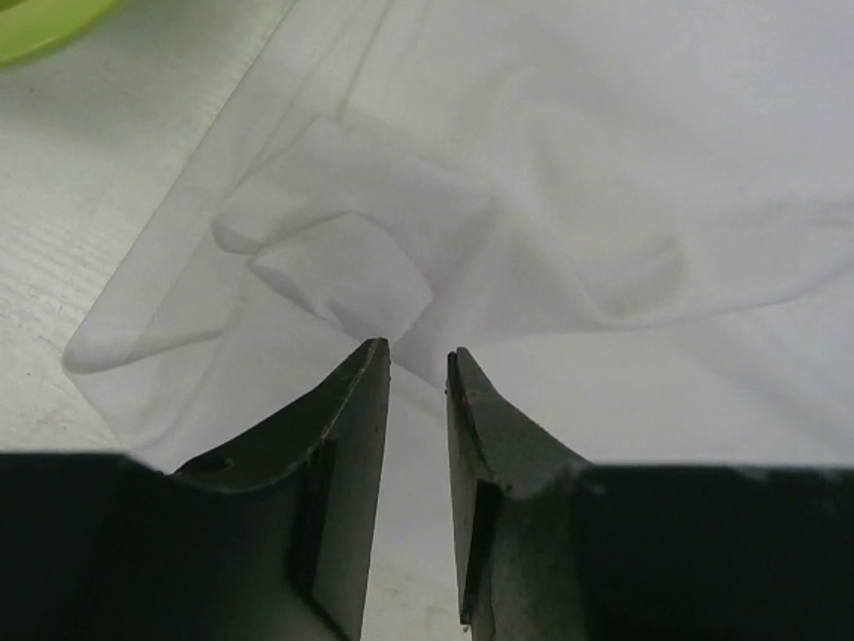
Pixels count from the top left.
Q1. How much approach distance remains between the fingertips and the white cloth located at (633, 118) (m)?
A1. 0.110 m

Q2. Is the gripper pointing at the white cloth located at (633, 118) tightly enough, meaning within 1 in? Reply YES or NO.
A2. NO

